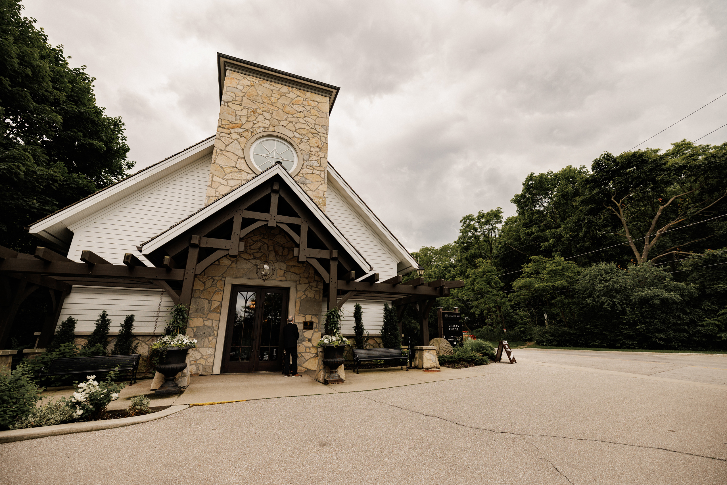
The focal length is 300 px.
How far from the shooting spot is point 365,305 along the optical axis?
411 inches

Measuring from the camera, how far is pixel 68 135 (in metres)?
12.3

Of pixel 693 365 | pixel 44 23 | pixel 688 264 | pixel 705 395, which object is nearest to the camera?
pixel 705 395

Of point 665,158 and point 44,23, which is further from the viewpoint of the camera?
point 665,158

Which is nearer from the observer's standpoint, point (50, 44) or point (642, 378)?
point (642, 378)

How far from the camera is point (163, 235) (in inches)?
248

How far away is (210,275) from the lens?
8.32 m

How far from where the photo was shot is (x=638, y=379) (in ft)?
23.6

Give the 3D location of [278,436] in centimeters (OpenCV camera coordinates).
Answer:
(-100, 227, 347)

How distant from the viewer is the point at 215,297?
8203mm

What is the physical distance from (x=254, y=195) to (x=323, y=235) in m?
1.93

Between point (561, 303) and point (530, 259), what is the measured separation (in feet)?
26.0

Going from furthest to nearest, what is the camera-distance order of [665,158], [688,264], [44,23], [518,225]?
[518,225] → [665,158] → [688,264] → [44,23]

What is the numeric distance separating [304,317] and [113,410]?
4899 mm

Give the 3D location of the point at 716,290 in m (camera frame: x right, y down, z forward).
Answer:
(20.71, 2.81, 17.39)

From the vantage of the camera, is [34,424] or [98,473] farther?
[34,424]

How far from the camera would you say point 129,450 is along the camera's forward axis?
10.0ft

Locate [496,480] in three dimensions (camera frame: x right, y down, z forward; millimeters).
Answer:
(1132, 2021, 2518)

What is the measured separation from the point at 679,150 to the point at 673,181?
10.0 feet

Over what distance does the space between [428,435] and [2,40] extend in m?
15.9

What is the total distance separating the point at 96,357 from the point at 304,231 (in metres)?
4.98

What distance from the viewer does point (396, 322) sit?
419 inches

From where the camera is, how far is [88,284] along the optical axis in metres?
7.88
